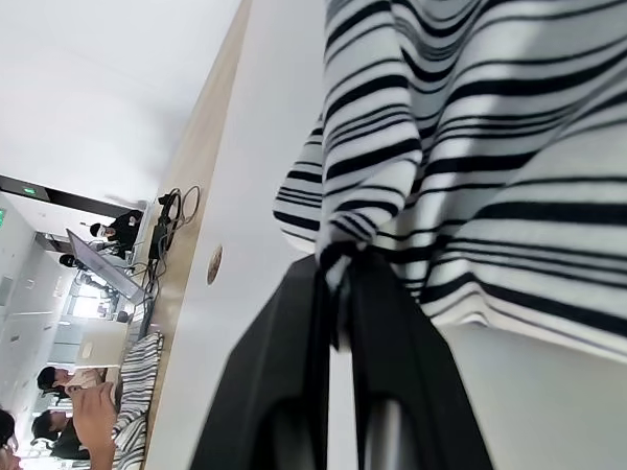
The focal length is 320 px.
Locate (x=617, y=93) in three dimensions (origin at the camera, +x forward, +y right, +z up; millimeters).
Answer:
(81, 78, 37)

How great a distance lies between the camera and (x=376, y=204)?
0.269 feet

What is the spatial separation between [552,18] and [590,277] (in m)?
0.077

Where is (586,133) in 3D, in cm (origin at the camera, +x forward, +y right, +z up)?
(8.2, 7.1, 2.6)

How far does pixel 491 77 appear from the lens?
98 mm

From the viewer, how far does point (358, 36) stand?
96 millimetres

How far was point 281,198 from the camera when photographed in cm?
13.2

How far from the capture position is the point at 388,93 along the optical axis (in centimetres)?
8.9

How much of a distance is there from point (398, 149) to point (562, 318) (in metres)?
0.060

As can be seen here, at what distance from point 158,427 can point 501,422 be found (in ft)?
1.552

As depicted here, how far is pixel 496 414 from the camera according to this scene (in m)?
0.092

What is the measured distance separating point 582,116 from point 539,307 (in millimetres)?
53

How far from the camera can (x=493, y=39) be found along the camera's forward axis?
0.099m

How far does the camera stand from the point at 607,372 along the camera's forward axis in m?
0.076

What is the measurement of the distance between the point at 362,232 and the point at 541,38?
3.21 inches

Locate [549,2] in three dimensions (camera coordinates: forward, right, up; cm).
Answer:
(9.5, 7.0, 6.9)

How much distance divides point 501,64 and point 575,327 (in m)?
0.078

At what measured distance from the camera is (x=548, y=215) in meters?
0.082
